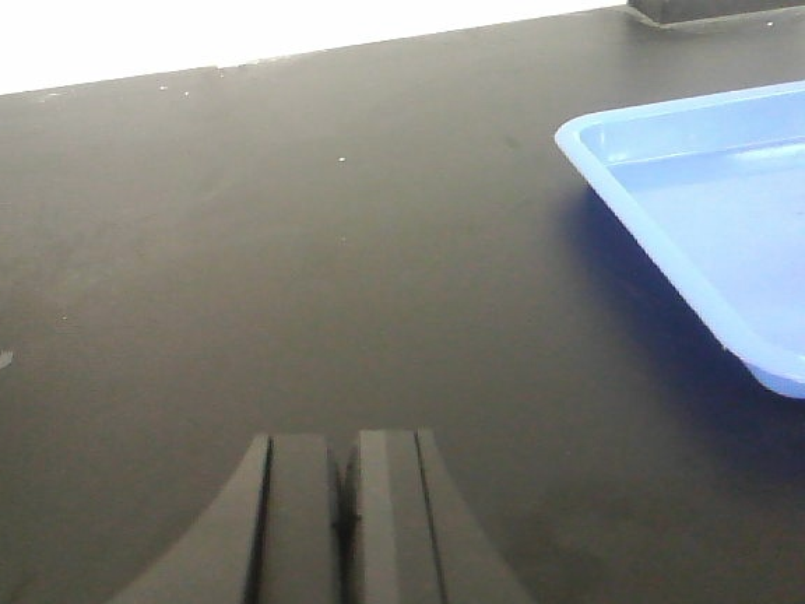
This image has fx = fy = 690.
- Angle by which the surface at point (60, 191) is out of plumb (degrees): 90°
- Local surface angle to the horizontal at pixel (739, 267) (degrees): 0°
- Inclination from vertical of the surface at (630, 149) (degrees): 18°
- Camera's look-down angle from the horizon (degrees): 36°
